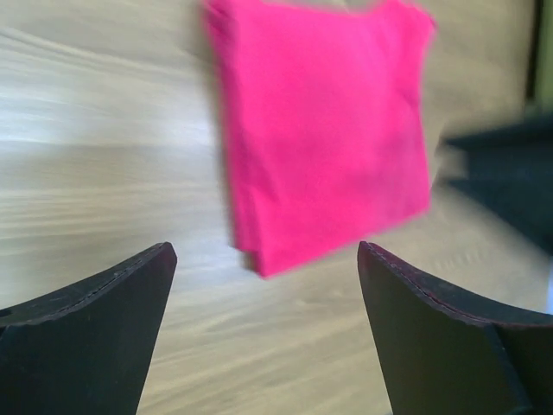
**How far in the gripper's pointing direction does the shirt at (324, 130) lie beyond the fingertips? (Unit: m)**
0.154 m.

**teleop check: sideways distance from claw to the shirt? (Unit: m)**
Right by 0.045 m.

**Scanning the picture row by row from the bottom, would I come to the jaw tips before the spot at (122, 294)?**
No.

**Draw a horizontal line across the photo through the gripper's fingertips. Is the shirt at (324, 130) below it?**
No.

